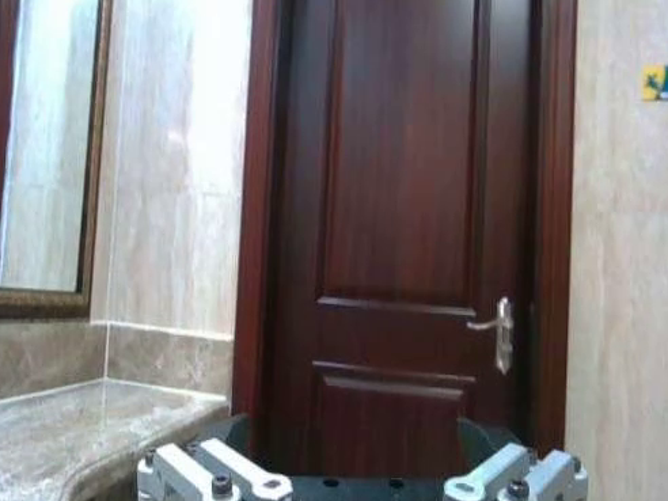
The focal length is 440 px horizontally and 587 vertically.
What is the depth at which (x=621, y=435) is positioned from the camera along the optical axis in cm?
98.2

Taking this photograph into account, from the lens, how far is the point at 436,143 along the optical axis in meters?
1.195

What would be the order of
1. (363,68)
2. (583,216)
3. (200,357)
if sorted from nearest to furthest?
1. (583,216)
2. (200,357)
3. (363,68)

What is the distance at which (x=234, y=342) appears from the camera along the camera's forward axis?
3.692 feet

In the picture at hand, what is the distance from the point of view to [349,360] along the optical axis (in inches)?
46.27

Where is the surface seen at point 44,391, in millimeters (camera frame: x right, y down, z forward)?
(-638, 234, 948)

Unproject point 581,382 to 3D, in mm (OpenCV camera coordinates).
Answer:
(574, 229, 1003)

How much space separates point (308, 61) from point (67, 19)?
65.8 centimetres

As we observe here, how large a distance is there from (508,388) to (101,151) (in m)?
1.165

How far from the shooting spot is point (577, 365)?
1007 mm

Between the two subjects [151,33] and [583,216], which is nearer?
[583,216]

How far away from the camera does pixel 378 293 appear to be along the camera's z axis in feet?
3.876

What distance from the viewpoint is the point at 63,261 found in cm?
121.5

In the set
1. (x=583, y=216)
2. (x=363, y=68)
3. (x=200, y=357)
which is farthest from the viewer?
(x=363, y=68)

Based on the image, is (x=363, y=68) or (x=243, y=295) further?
(x=363, y=68)

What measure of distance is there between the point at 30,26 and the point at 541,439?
1488mm

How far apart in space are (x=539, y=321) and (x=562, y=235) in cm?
15.7

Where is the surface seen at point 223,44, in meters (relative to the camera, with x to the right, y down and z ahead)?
(-0.301, -0.420, 1.216)

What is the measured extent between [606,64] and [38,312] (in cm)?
134.1

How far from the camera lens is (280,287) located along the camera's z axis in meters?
1.215

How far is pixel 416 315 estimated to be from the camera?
116.0 cm

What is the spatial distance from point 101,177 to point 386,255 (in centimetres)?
79.1

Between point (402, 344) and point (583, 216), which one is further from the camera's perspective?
point (402, 344)
